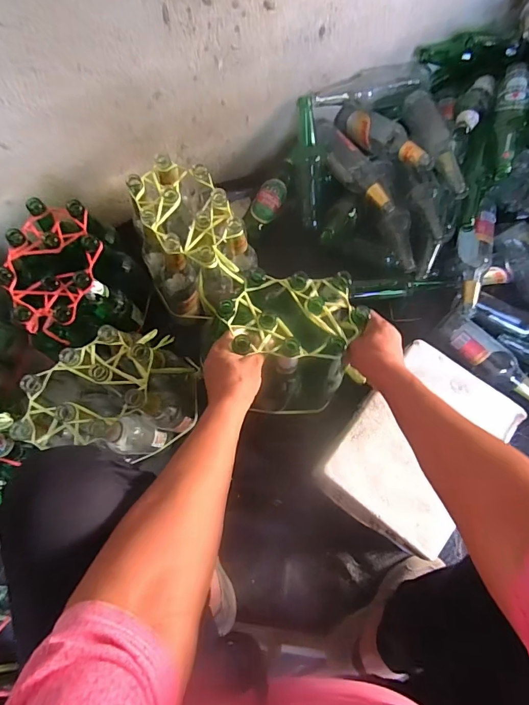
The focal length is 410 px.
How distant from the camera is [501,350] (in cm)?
81.8

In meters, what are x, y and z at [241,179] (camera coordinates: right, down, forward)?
(-0.055, -0.420, 0.987)

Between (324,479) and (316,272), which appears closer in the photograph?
(324,479)

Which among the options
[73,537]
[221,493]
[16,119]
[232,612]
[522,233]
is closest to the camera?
[73,537]

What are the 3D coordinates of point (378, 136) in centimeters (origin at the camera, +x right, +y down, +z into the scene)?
(23.9, -45.5, 85.8)

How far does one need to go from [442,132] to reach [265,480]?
30.48 inches

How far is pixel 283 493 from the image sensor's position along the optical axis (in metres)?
0.838

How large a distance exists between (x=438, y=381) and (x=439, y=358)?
4.5cm

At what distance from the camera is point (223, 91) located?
2.420 feet

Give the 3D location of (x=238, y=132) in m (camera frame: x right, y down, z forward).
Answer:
(-0.053, -0.455, 0.841)

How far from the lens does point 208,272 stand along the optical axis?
0.720m

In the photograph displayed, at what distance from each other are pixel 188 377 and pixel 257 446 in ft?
0.706

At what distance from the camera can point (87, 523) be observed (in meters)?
0.359

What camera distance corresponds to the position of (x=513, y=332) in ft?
2.791

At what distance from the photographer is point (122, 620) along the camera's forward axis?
0.919 ft

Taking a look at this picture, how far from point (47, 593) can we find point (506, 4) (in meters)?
1.223

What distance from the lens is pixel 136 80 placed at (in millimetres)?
649

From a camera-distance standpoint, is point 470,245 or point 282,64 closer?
point 282,64

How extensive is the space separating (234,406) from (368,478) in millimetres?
327

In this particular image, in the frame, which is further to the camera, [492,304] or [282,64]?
[492,304]

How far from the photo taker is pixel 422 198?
82.1cm

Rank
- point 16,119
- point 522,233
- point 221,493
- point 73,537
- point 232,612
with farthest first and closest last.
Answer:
point 522,233 → point 232,612 → point 16,119 → point 221,493 → point 73,537

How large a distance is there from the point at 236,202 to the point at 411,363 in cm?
54.0
